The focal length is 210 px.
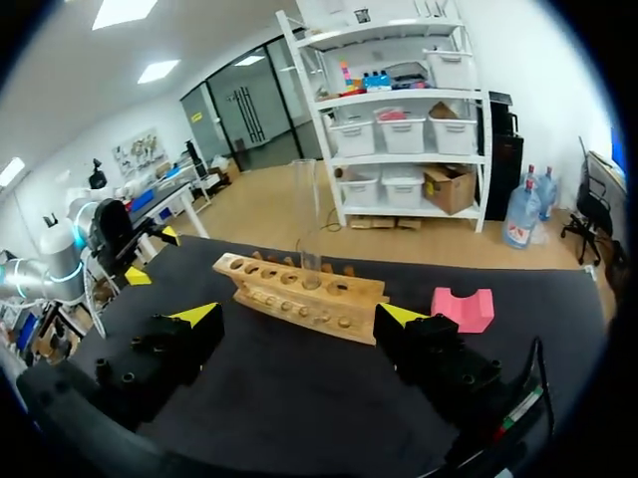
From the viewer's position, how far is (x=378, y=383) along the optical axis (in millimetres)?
178

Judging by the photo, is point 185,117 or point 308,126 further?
point 185,117

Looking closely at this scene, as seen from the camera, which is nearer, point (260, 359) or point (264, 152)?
point (260, 359)

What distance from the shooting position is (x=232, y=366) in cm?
23.8

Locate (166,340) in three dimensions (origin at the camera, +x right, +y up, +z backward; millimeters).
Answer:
(-50, -40, -57)

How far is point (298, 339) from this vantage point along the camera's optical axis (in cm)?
25.8

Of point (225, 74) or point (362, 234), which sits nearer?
point (362, 234)

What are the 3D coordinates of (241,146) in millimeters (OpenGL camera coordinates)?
(-1283, 1728, -3905)

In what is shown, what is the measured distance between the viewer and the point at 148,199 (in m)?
1.622

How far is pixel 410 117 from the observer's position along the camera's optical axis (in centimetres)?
108.5

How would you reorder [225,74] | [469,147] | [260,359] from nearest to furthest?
[260,359] < [469,147] < [225,74]

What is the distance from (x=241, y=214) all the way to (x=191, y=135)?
3.447 metres

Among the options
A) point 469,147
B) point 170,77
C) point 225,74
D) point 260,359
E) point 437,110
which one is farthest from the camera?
point 170,77

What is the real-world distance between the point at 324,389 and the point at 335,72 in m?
1.907

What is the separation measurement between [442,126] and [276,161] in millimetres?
3270

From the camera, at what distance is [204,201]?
3.472 meters

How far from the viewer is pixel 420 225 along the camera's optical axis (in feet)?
4.749

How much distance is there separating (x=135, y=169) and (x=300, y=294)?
16.500 ft

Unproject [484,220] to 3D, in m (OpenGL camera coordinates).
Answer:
(1.459, 0.092, -1.245)

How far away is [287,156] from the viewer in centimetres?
366.4

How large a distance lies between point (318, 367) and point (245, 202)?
2800 mm

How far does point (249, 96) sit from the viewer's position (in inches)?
122.53

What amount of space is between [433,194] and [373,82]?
0.876 m
